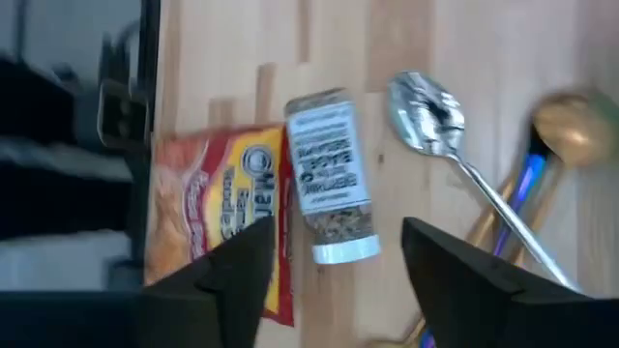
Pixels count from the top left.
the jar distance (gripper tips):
84 mm
